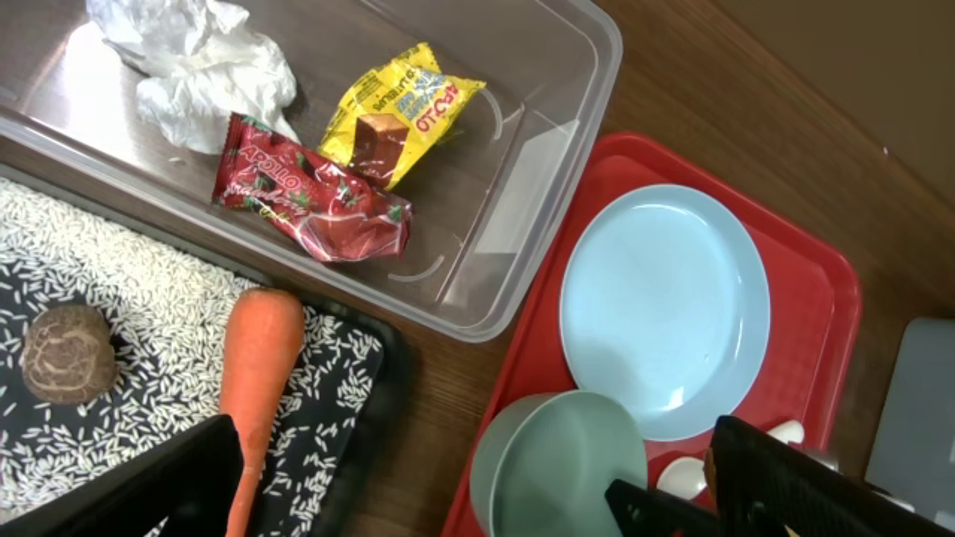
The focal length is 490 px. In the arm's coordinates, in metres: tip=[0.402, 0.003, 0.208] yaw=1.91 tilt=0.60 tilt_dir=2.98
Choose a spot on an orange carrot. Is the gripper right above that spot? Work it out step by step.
Orange carrot: pixel (266, 318)
Spot straight below the gripper: (367, 343)
Offset right in the picture ≈ -0.055 m
Offset up in the picture ≈ 0.017 m
Picture right, in the arm's axes = (cos(yaw), sin(yaw)) = (cos(1.91), sin(1.91)) = (-0.333, 0.943)
Picture up, in the arm's axes = (-sin(yaw), cos(yaw)) = (-0.943, -0.333)
Move = offset right × picture right + offset up × picture up = -0.055 × (-0.333, 0.943) + 0.017 × (-0.943, -0.333) = (0.002, -0.058) m
Goal = tip + move = (0.402, 0.003) + (0.002, -0.058) = (0.404, -0.055) m
Distance to move = √(0.002² + (-0.058)²) = 0.058 m
Lined up (within 0.02 m)? 0.058 ≥ 0.02, so no
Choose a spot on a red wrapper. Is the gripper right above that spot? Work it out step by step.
Red wrapper: pixel (346, 218)
Spot straight below the gripper: (367, 343)
Offset right in the picture ≈ -0.016 m
Offset up in the picture ≈ 0.071 m
Picture right, in the arm's axes = (cos(yaw), sin(yaw)) = (cos(1.91), sin(1.91)) = (-0.333, 0.943)
Picture up, in the arm's axes = (-sin(yaw), cos(yaw)) = (-0.943, -0.333)
Move = offset right × picture right + offset up × picture up = -0.016 × (-0.333, 0.943) + 0.071 × (-0.943, -0.333) = (-0.062, -0.039) m
Goal = tip + move = (0.402, 0.003) + (-0.062, -0.039) = (0.340, -0.036) m
Distance to move = √((-0.062)² + (-0.039)²) = 0.073 m
Lined up (within 0.02 m)? 0.073 ≥ 0.02, so no
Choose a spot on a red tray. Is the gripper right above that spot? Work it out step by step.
Red tray: pixel (811, 275)
Spot straight below the gripper: (367, 343)
Offset right in the picture ≈ 0.379 m
Offset up in the picture ≈ 0.053 m
Picture right, in the arm's axes = (cos(yaw), sin(yaw)) = (cos(1.91), sin(1.91)) = (-0.333, 0.943)
Picture up, in the arm's axes = (-sin(yaw), cos(yaw)) = (-0.943, -0.333)
Move = offset right × picture right + offset up × picture up = 0.379 × (-0.333, 0.943) + 0.053 × (-0.943, -0.333) = (-0.176, 0.340) m
Goal = tip + move = (0.402, 0.003) + (-0.176, 0.340) = (0.226, 0.343) m
Distance to move = √((-0.176)² + 0.340²) = 0.383 m
Lined up (within 0.02 m)? 0.383 ≥ 0.02, so no
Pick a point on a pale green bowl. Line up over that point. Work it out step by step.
Pale green bowl: pixel (561, 440)
Spot straight below the gripper: (367, 343)
Offset right in the picture ≈ 0.125 m
Offset up in the picture ≈ -0.064 m
Picture right, in the arm's axes = (cos(yaw), sin(yaw)) = (cos(1.91), sin(1.91)) = (-0.333, 0.943)
Picture up, in the arm's axes = (-sin(yaw), cos(yaw)) = (-0.943, -0.333)
Move = offset right × picture right + offset up × picture up = 0.125 × (-0.333, 0.943) + (-0.064) × (-0.943, -0.333) = (0.019, 0.139) m
Goal = tip + move = (0.402, 0.003) + (0.019, 0.139) = (0.421, 0.142) m
Distance to move = √(0.019² + 0.139²) = 0.140 m
Lined up to begin with (within 0.02 m)? 0.140 ≥ 0.02, so no
